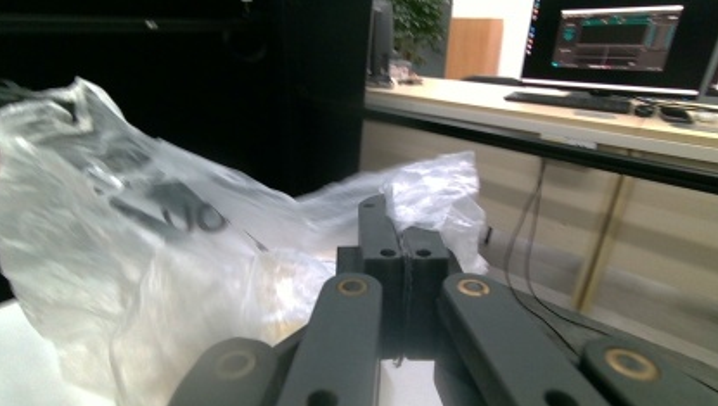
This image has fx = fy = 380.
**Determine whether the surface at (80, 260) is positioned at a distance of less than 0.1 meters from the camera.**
no

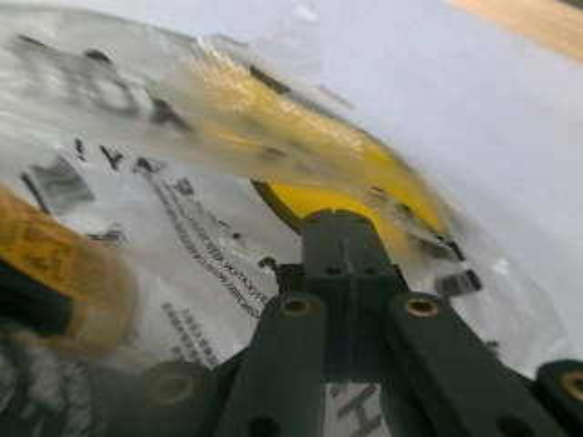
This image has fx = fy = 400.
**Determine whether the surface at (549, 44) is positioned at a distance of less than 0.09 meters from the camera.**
no

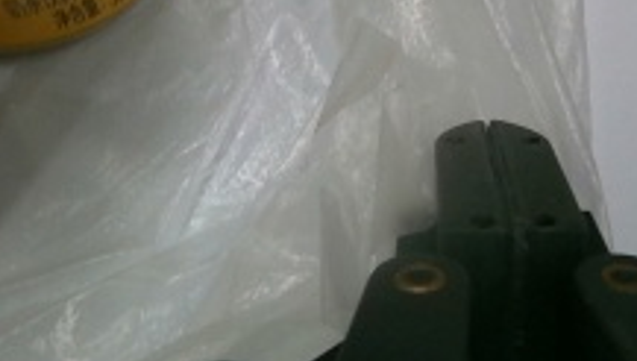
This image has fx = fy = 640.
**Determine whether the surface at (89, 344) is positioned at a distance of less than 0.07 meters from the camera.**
no

